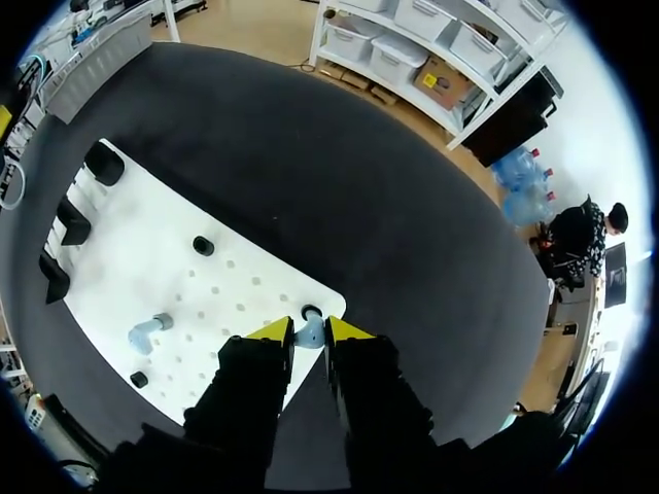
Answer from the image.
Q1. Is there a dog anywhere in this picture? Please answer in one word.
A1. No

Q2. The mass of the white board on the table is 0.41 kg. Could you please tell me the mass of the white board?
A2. The white board has a mass of 0.41 kg.

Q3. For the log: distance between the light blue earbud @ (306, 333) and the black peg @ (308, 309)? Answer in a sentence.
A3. My estimate is 3.4 centimetres.

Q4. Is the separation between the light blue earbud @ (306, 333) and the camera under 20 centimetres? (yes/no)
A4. Yes.

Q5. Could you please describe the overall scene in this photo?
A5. A gripper with yellow-tipped jaws is holding a small pale blue object over a white board with small holes and black pieces on it, set on a dark table. The surrounding room has white shelves with storage bins, and a person in a cap is at the right side.

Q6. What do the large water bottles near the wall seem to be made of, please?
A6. Clear bluish plastic

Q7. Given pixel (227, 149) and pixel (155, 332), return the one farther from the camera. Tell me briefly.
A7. Probably pixel (227, 149).

